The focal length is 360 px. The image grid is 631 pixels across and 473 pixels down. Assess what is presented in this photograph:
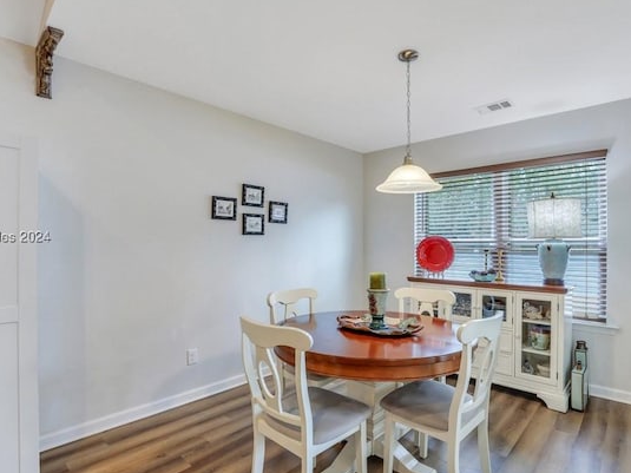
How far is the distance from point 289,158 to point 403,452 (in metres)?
2.69

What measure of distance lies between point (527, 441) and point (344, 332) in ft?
4.54

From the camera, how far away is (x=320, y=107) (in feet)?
10.0

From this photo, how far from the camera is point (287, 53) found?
2.19 m

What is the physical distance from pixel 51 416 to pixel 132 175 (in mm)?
1580

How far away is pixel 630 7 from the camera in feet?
5.39

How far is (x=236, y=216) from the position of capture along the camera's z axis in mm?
3155

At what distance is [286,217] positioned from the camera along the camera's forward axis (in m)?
3.55

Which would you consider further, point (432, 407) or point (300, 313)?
point (300, 313)

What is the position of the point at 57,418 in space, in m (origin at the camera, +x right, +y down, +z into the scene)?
(-1.55, 1.10, 2.25)

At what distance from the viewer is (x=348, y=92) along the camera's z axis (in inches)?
107

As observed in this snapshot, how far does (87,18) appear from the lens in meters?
1.91

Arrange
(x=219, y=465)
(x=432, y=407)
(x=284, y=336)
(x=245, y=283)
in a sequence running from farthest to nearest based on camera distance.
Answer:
(x=245, y=283)
(x=219, y=465)
(x=432, y=407)
(x=284, y=336)

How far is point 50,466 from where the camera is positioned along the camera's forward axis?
6.68 feet

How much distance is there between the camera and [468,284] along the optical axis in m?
3.07

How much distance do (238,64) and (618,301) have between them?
10.9 feet

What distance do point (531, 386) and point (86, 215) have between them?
3.45 m

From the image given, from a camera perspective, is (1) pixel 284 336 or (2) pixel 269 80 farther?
(2) pixel 269 80

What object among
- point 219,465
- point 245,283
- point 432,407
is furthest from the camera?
point 245,283

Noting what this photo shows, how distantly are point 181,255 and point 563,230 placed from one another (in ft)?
9.56

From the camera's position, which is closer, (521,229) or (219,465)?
(219,465)

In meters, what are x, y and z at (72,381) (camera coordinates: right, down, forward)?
(-1.51, 0.90, 2.32)

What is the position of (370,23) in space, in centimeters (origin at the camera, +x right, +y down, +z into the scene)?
(29, -111, 185)
